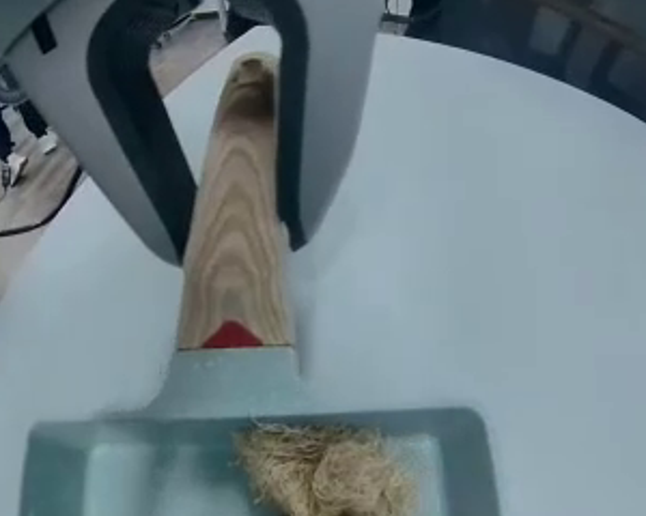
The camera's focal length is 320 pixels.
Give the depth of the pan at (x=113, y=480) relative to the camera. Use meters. 0.097
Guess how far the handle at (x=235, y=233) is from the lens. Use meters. 0.114
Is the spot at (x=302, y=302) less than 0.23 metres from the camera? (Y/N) Y
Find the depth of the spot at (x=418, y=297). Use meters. 0.154
